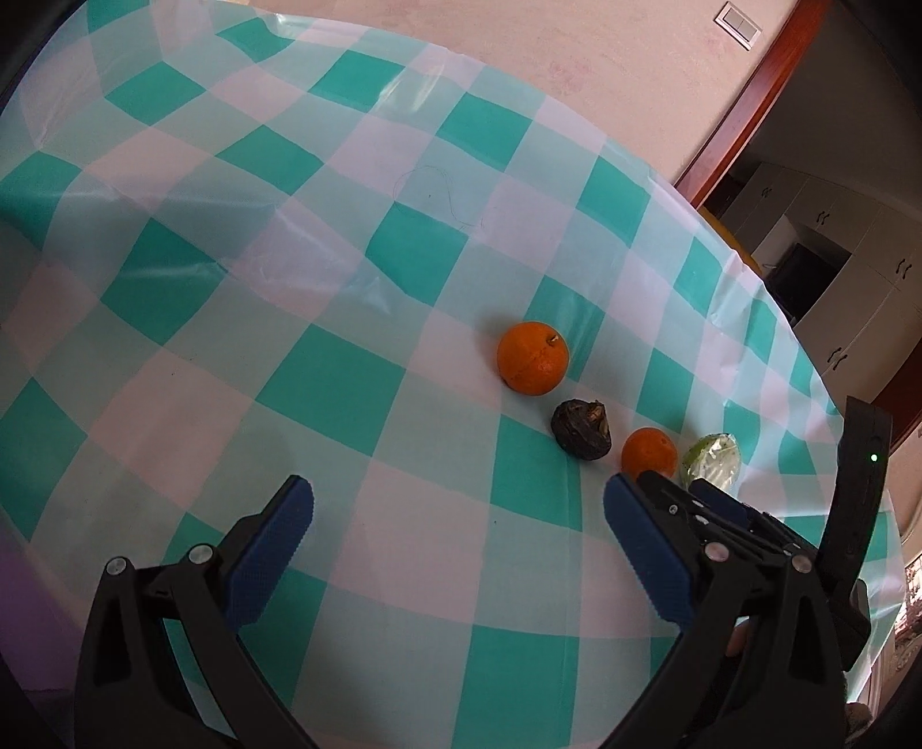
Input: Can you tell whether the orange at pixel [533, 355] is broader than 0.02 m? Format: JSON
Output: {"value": true}
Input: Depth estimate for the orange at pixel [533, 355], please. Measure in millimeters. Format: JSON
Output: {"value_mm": 198}
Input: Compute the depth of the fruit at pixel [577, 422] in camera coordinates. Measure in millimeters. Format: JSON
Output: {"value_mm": 196}
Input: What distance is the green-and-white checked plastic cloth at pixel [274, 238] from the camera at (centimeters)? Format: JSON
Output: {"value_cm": 15.9}
